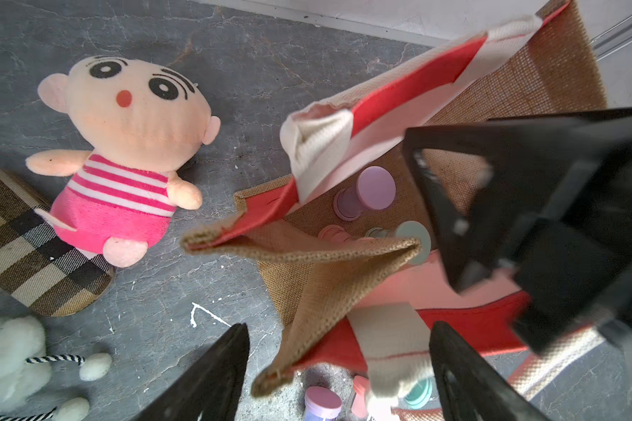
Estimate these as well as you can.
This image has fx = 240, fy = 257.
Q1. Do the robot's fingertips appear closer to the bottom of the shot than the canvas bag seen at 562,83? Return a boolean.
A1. true

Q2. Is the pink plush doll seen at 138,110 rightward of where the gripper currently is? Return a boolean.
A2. false

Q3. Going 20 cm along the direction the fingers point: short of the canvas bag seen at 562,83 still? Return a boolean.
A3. false

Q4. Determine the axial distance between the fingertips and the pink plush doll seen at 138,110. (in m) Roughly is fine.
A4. 0.15 m

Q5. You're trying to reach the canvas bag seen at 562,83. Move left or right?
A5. right

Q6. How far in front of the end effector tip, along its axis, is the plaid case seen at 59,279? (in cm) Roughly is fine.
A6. 10 cm

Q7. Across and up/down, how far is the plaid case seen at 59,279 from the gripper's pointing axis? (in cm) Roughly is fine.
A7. 26 cm left, then 7 cm down

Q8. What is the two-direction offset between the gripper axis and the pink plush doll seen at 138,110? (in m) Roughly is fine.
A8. 0.17 m left, then 0.06 m up

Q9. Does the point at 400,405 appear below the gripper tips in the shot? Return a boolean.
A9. true

